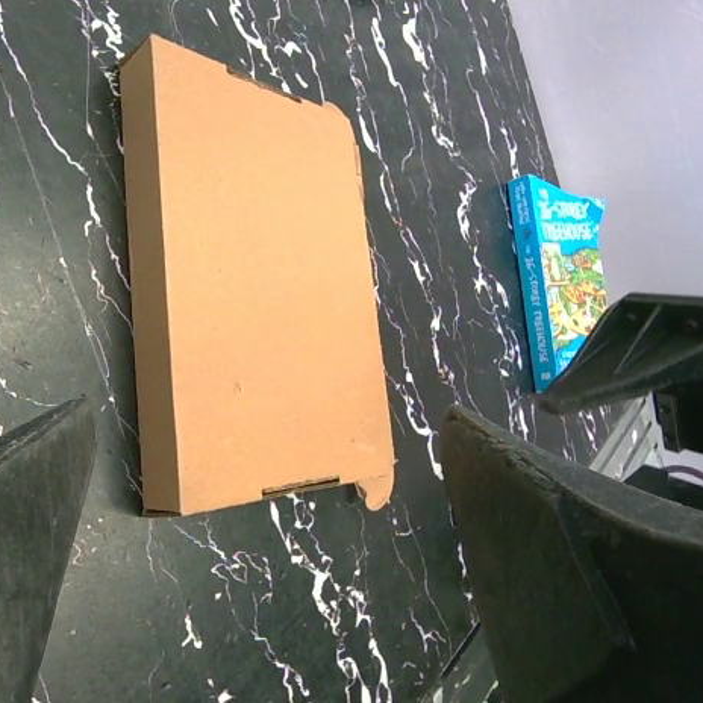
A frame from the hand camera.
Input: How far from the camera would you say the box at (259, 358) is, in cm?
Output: It's roughly 26.1 cm from the lens.
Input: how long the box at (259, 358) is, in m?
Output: Roughly 0.195 m at its longest.
